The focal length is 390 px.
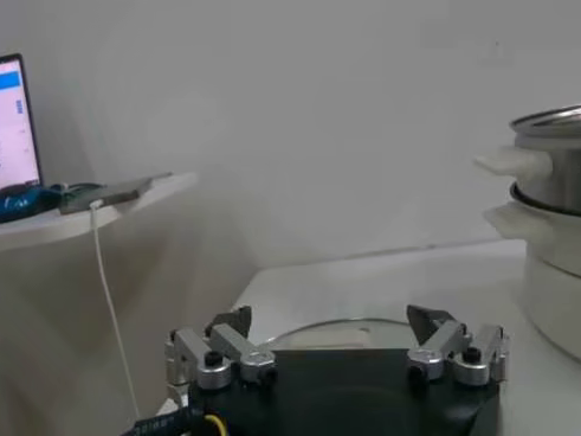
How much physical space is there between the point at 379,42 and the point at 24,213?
22.18 inches

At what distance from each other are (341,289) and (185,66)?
1.583 feet

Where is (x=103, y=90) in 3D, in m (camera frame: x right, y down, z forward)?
(-0.356, -0.242, 0.759)

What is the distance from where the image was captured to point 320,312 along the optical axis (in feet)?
1.78

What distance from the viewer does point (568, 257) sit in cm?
32.6

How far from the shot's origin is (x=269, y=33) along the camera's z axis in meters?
0.67

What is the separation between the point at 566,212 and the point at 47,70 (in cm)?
88.5

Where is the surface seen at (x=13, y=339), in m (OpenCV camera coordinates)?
(-0.675, 0.296, 0.972)

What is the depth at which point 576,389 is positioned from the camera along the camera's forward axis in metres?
0.32

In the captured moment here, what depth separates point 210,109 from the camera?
72.3 cm

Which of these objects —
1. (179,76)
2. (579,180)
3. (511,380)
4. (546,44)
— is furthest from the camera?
(179,76)

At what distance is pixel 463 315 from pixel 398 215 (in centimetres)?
26.7

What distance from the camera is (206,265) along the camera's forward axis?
802mm

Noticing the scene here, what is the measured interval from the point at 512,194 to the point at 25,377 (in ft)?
3.81

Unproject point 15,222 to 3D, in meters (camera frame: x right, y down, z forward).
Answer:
(-0.306, 0.005, 0.445)

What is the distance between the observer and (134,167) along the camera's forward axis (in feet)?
2.57

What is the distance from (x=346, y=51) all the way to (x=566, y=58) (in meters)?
0.34

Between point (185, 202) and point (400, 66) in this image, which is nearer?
point (400, 66)

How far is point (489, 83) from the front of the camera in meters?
0.61

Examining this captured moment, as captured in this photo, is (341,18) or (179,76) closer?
(341,18)

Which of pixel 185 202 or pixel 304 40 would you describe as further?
pixel 185 202

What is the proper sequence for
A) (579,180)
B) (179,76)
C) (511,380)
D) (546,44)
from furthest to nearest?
1. (179,76)
2. (546,44)
3. (511,380)
4. (579,180)

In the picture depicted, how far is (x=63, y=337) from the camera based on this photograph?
0.94 meters
